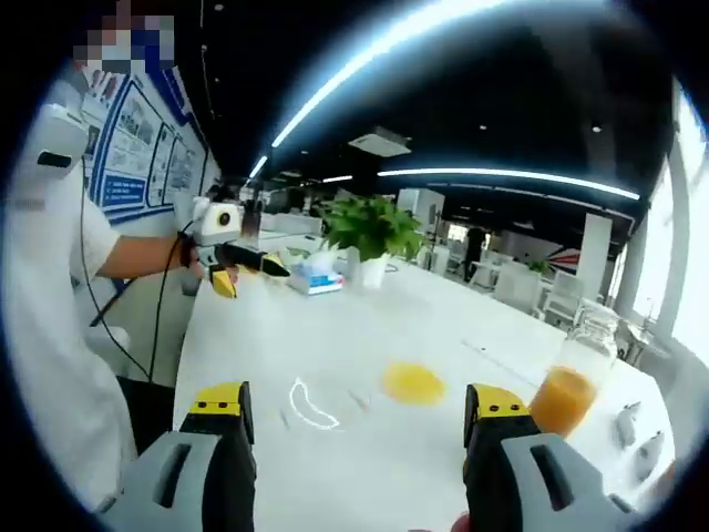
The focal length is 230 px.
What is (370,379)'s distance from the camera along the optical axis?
33.3cm

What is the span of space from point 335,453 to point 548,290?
122.87 inches

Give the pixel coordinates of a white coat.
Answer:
[50, 333]

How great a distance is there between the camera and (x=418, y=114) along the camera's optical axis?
284.3 cm

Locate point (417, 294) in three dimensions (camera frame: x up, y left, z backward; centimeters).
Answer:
(-7.5, -19.0, -83.5)

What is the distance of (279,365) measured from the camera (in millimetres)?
318

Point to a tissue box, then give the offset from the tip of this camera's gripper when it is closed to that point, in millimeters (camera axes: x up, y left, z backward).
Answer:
(317,280), offset (35, 138, -496)

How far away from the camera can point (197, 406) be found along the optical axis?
0.210 ft

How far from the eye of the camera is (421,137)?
3.54 meters

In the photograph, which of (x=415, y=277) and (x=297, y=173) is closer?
(x=415, y=277)

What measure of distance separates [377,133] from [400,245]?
3.54 m

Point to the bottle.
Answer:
(565, 390)

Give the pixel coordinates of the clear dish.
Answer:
[314,406]

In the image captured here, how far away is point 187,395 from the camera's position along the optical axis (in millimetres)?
192

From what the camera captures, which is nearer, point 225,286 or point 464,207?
point 225,286

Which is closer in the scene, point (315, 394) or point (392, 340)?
point (315, 394)

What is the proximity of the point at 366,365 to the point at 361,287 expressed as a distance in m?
0.43

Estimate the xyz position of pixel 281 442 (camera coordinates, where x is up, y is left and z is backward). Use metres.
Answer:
(-0.175, 0.085, -0.185)

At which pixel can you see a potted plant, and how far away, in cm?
(370, 227), 71.4 cm

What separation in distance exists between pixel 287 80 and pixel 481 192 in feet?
14.29

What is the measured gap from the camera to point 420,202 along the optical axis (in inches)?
202.42

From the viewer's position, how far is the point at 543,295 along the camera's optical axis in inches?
90.84
